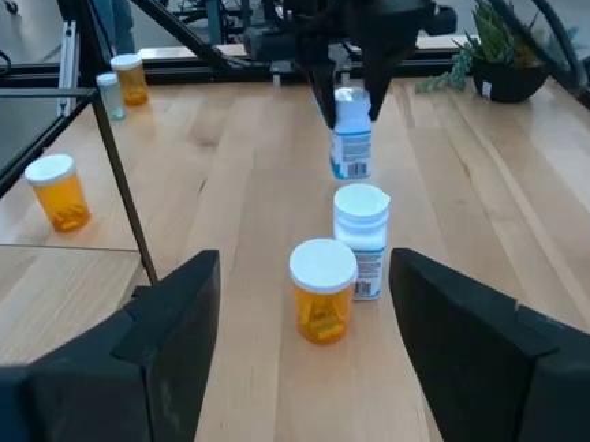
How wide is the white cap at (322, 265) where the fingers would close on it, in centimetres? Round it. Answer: 4 cm.
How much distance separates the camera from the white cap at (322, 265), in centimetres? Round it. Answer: 29 cm.
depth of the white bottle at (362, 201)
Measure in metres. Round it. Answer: 0.32 m.
